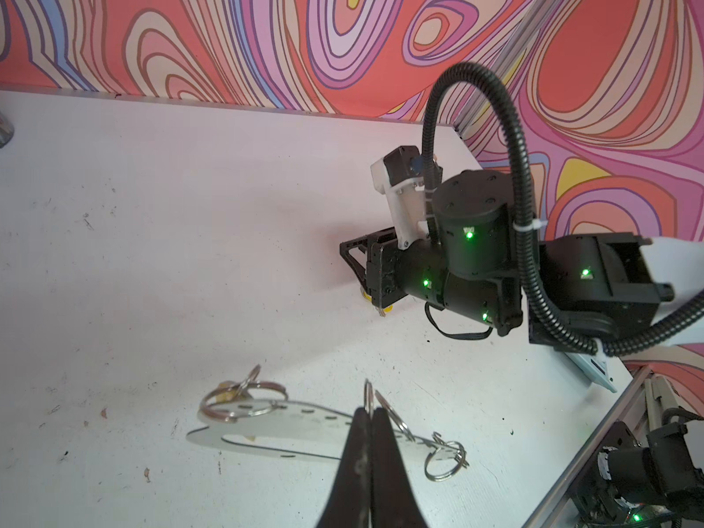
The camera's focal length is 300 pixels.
[request] How far is the white table at 127,274 from me, looking through this camera, in centimetres? Round it. Tell me briefly.
[reply] Around 34 cm.
[request] The point at 406,317 — depth, in centimetres? Round it. Tell me briefly.
[reply] Approximately 45 cm.
[request] depth of the point at 653,358
I need it in centimetres. Round it. Tell me briefly.
[reply] Depth: 60 cm.
[request] The point at 575,240 closer than 40 cm to the lens?
[reply] yep
[request] Need depth of the point at 251,230 from the camera. I need it in centimetres. Round it. Tell me briefly.
[reply] Maybe 43 cm.
